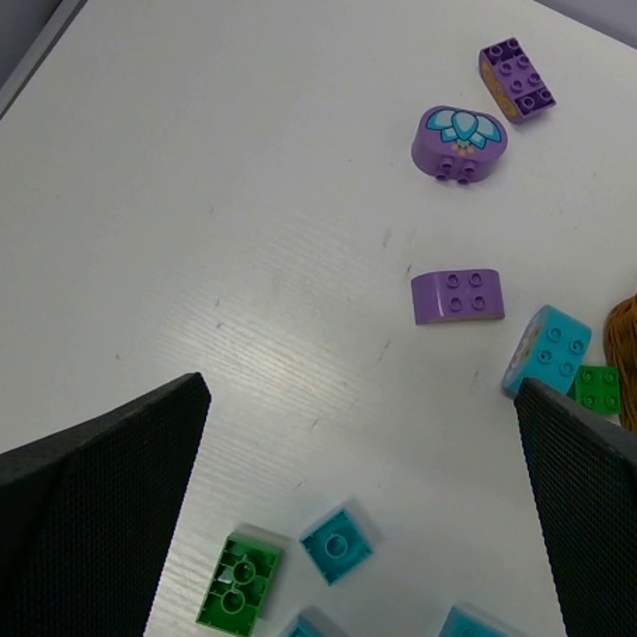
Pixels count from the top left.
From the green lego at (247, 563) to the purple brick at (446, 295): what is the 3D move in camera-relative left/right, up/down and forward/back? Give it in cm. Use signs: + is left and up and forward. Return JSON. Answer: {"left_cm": -12.0, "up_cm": 15.7, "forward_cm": 4.5}
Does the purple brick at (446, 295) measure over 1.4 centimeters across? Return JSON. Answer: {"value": true}
